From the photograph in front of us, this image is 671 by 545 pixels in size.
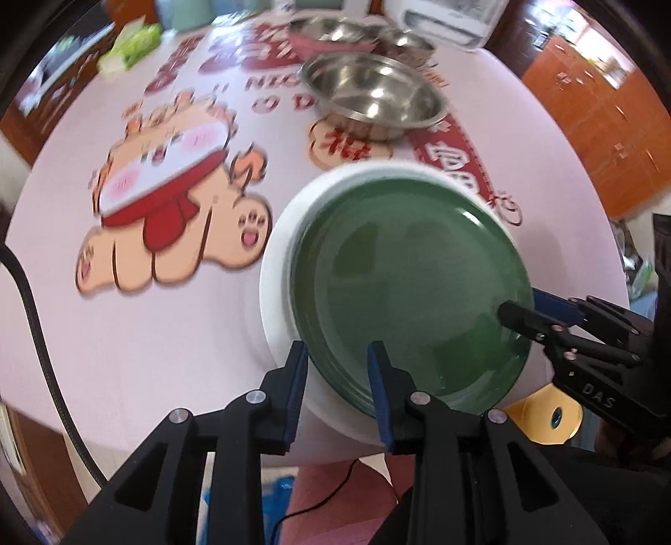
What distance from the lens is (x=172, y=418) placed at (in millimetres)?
61

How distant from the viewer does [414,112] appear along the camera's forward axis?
23.1 centimetres

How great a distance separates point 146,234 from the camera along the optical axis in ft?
0.578

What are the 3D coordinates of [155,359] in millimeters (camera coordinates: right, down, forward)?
(-134, 56, 154)

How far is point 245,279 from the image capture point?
0.588ft

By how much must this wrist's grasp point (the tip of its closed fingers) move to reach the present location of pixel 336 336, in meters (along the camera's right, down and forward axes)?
(0.002, -0.005, 0.013)

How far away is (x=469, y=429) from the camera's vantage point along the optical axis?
6.5 cm

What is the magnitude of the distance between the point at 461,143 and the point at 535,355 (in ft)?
0.841

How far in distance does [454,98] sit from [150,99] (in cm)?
45.1

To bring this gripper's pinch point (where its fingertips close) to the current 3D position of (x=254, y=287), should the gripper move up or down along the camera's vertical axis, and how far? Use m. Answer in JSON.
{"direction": "up", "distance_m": 0.032}

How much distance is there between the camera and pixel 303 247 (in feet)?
0.494

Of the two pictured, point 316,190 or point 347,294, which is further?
point 316,190

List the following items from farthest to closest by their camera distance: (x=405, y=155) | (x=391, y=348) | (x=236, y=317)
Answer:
(x=405, y=155), (x=236, y=317), (x=391, y=348)

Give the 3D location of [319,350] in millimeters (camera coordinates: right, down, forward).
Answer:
(-8, 36, 137)

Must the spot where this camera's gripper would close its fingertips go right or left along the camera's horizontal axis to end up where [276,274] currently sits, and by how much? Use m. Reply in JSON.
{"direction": "left", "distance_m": 0.037}

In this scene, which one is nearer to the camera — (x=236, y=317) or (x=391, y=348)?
(x=391, y=348)

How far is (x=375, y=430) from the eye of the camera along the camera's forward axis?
0.127 m

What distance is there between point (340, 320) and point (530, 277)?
0.220 meters

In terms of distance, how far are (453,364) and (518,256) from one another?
10.6cm

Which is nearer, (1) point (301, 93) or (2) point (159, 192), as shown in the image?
(2) point (159, 192)

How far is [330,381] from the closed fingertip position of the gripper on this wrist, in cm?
1.8

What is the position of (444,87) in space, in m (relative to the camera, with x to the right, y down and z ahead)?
(0.178, -0.317, 0.296)

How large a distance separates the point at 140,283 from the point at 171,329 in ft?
0.165

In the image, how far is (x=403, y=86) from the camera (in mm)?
231

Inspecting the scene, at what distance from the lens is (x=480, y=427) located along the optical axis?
0.064 meters

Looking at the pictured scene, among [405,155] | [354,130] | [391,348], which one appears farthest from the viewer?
[405,155]

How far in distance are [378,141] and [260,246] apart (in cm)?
16.1
